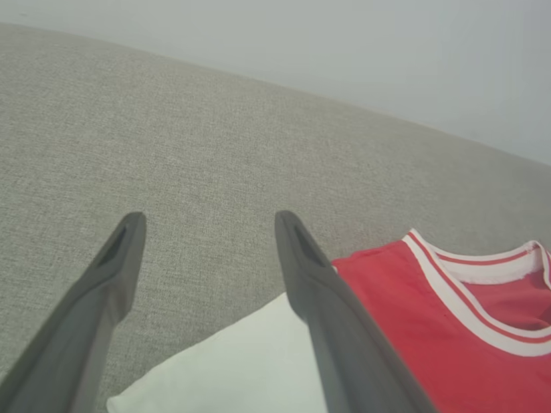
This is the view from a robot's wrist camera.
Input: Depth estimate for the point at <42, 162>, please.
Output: roughly 20.4 cm
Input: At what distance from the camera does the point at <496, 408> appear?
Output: roughly 19.4 cm
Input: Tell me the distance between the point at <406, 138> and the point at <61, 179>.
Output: roughly 36.0 cm
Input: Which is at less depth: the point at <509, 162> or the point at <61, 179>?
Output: the point at <61, 179>
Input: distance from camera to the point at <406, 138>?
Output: roughly 40.2 cm
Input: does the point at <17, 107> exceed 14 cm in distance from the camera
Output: yes
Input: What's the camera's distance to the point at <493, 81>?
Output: roughly 59.3 cm
